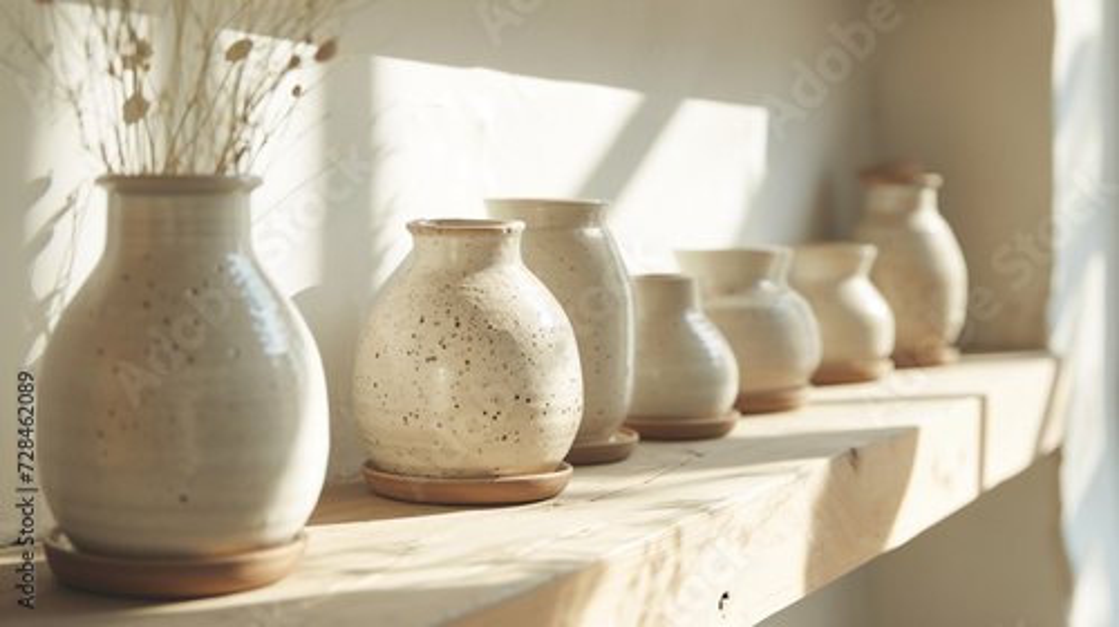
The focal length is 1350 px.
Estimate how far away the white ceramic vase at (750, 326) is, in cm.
160.9
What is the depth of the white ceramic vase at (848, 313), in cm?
184.5
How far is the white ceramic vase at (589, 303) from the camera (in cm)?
127.7
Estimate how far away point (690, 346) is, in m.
1.430
